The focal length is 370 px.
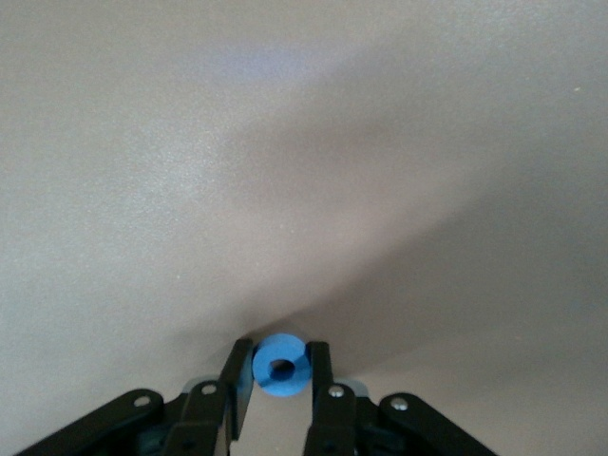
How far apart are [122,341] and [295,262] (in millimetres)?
85

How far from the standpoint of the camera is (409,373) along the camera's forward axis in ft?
0.515

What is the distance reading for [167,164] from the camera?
14.3cm

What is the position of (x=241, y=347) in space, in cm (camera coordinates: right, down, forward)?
(-2.6, 4.8, 15.0)

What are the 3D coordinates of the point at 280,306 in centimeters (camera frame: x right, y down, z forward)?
(-1.1, 3.2, 15.3)

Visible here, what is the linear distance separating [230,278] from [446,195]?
0.092 m

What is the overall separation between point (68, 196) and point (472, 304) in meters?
0.170

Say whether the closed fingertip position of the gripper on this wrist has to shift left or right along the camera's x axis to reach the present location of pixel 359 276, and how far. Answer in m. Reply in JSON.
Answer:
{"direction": "right", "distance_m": 0.032}

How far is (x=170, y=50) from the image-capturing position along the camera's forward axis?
13.5 cm

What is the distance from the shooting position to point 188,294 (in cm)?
15.4

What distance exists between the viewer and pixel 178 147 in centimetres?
14.2

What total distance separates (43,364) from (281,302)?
112 mm

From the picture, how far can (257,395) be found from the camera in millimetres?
162

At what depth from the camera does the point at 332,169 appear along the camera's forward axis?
0.463 feet

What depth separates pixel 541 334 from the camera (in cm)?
15.1

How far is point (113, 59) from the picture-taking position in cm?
13.6

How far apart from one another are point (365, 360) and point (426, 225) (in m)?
0.063

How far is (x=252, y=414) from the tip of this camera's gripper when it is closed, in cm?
2.7

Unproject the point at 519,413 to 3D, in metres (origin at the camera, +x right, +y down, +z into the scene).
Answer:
(0.093, 0.081, 0.159)

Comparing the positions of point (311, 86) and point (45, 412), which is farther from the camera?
point (45, 412)

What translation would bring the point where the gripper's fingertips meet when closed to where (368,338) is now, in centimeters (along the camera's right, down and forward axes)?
(3.7, -1.4, -0.9)

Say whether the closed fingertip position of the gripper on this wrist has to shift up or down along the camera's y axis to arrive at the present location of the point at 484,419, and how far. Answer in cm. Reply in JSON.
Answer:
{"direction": "down", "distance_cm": 2.4}

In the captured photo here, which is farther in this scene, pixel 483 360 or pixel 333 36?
pixel 483 360

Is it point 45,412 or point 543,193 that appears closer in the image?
point 543,193

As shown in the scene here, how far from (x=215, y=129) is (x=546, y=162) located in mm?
126
